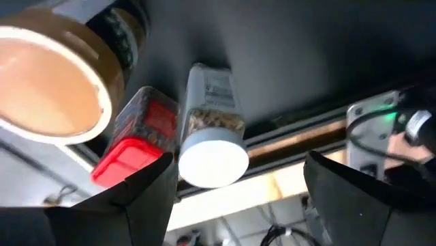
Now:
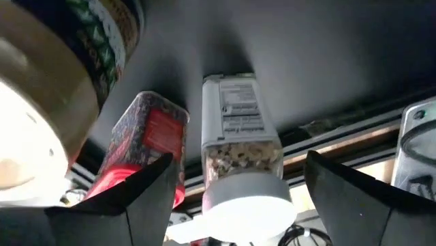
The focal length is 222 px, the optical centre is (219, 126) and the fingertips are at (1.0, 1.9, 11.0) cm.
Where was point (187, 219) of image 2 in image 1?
[176, 202]
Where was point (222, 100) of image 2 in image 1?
[206, 82]
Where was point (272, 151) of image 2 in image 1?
[239, 121]
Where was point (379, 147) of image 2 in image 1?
[333, 139]
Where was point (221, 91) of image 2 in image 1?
[205, 76]
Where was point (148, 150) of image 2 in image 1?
[149, 129]
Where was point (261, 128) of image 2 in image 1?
[232, 106]
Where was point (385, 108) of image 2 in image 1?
[337, 105]
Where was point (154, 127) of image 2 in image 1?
[153, 113]
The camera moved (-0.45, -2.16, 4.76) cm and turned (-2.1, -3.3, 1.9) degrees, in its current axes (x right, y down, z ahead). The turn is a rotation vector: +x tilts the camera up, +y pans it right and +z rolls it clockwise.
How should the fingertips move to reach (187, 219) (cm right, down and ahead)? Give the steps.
In image 1: (176, 202)
Lens distortion: small
Corrected for the turn = (176, 202) rotated by (2.1, 3.3, -1.9) degrees = (192, 194)
Disparity in y = 194 - 219 = -25 px
Pixels from centre = 194 - 126 = 68 px
Depth = (focal length * move down - pixels from centre * move ahead) / disparity = (222 * (-2.16) - 68 * 4.76) / (-25) = (-479.52 - 323.68) / (-25) = -803.2 / (-25) = 32.1 cm
Right of the camera: about -4.8 cm
Down from the camera: about 13.5 cm
Offset = (right, down, depth) - fingertips = (-4.8, 13.5, 32.1) - (1.0, 1.9, 11.0) = (-5.8, 11.6, 21.1) cm
Would the fingertips close on that exact spot? no
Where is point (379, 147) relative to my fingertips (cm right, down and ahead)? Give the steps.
In image 1: (333, 139)
Lens distortion: small
Corrected for the turn = (333, 139) rotated by (2.1, 3.3, -1.9) degrees = (350, 127)
Disparity in x = 350 - 379 = -29 px
Pixels from centre = 350 - 219 = 131 px
Depth = (focal length * move right - pixels from centre * move ahead) / disparity = (222 * (-0.45) - 131 * 4.76) / (-29) = (-99.9 - 623.56) / (-29) = -723.46 / (-29) = 24.9 cm
Right of the camera: about 18.1 cm
Down from the camera: about 2.4 cm
Offset = (right, down, depth) - fingertips = (18.1, 2.4, 24.9) - (1.0, 1.9, 11.0) = (17.1, 0.5, 13.9) cm
Would the fingertips close on that exact spot? no
